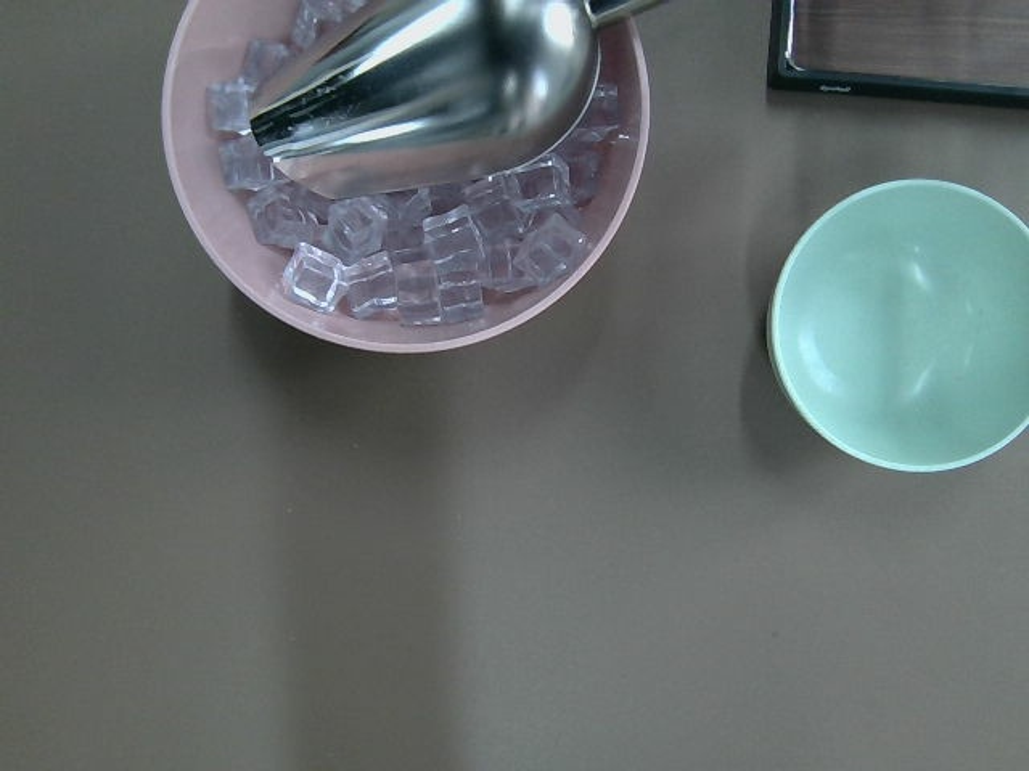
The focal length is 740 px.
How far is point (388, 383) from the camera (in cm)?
39.5
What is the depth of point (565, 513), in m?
0.393
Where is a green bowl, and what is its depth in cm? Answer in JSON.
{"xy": [897, 314], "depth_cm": 38.3}
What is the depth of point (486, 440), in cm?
39.4
